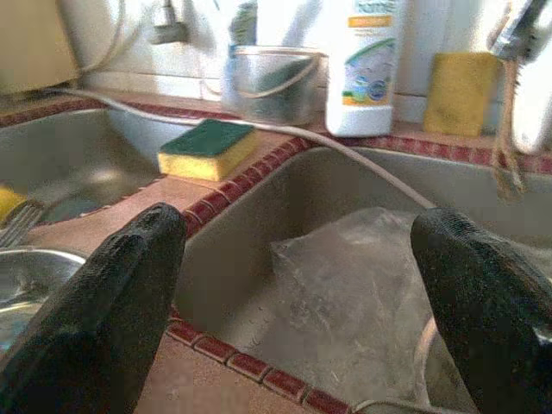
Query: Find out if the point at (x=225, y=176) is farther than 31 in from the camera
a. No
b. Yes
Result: a
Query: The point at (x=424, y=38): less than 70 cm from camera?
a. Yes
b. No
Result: a
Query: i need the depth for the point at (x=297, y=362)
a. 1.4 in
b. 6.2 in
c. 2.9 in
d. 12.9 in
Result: d
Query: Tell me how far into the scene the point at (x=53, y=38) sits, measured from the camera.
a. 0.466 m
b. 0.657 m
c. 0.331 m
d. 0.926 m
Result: b
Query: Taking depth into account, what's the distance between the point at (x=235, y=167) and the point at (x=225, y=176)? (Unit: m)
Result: 0.020 m
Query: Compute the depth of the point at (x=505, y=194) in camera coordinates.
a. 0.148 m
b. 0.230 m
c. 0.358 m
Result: c
